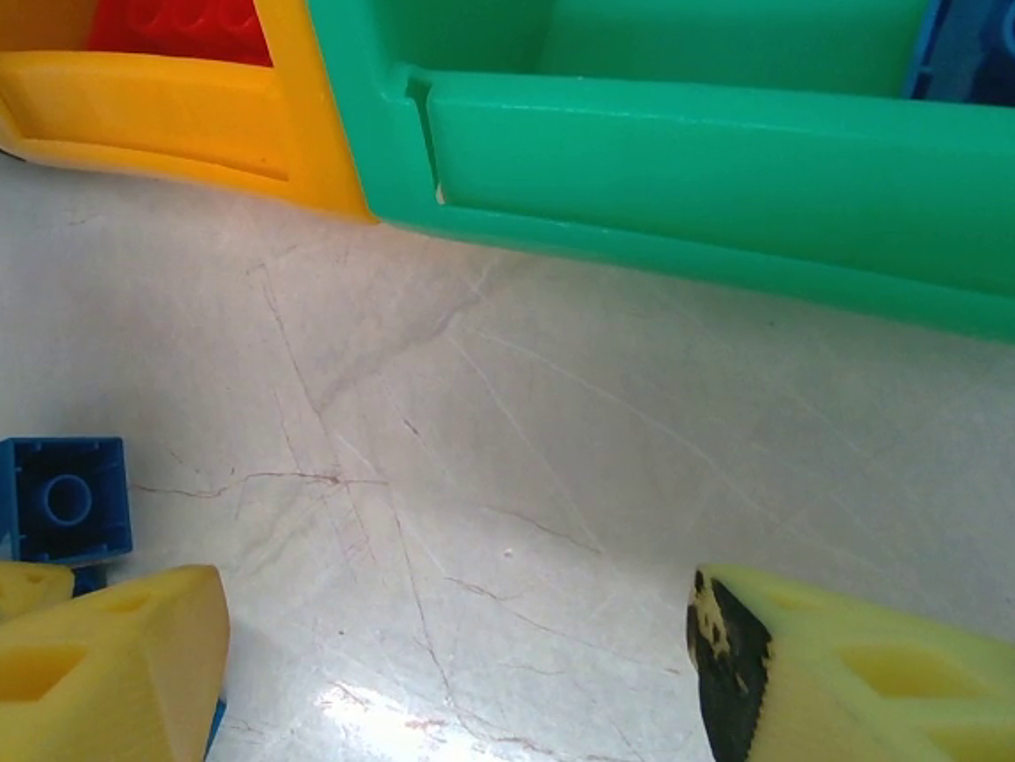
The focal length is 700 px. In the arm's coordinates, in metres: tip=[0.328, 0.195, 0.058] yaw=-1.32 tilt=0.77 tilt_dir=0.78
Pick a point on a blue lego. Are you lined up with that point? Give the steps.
Blue lego: pixel (968, 18)
Going straight down, the gripper lands at: (561, 561)
Offset right in the picture ≈ 0.068 m
Offset up in the picture ≈ 0.076 m
Picture right, in the arm's axes = (cos(yaw), sin(yaw)) = (cos(-1.32), sin(-1.32)) = (0.248, -0.969)
Picture up, in the arm's axes = (-sin(yaw), cos(yaw)) = (0.969, 0.248)
Move = offset right × picture right + offset up × picture up = 0.068 × (0.248, -0.969) + 0.076 × (0.969, 0.248) = (0.091, -0.047) m
Target = tip + move = (0.328, 0.195) + (0.091, -0.047) = (0.419, 0.148) m
Distance to move = √(0.091² + (-0.047)²) = 0.102 m
Lined up (within 0.02 m)? 0.102 ≥ 0.02, so no
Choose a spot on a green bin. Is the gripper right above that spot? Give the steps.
Green bin: pixel (684, 160)
Going straight down, the gripper lands at: (561, 561)
Offset right in the picture ≈ 0.033 m
Offset up in the picture ≈ 0.057 m
Picture right, in the arm's axes = (cos(yaw), sin(yaw)) = (cos(-1.32), sin(-1.32)) = (0.248, -0.969)
Picture up, in the arm's axes = (-sin(yaw), cos(yaw)) = (0.969, 0.248)
Move = offset right × picture right + offset up × picture up = 0.033 × (0.248, -0.969) + 0.057 × (0.969, 0.248) = (0.063, -0.018) m
Target = tip + move = (0.328, 0.195) + (0.063, -0.018) = (0.391, 0.177) m
Distance to move = √(0.063² + (-0.018)²) = 0.066 m
Lined up (within 0.02 m)? 0.066 ≥ 0.02, so no
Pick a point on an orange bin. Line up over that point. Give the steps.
Orange bin: pixel (154, 108)
Going straight down, the gripper lands at: (561, 561)
Offset right in the picture ≈ -0.068 m
Offset up in the picture ≈ 0.090 m
Picture right, in the arm's axes = (cos(yaw), sin(yaw)) = (cos(-1.32), sin(-1.32)) = (0.248, -0.969)
Picture up, in the arm's axes = (-sin(yaw), cos(yaw)) = (0.969, 0.248)
Move = offset right × picture right + offset up × picture up = -0.068 × (0.248, -0.969) + 0.090 × (0.969, 0.248) = (0.070, 0.088) m
Target = tip + move = (0.328, 0.195) + (0.070, 0.088) = (0.398, 0.283) m
Distance to move = √(0.070² + 0.088²) = 0.112 m
Lined up already (within 0.02 m)? 0.112 ≥ 0.02, so no
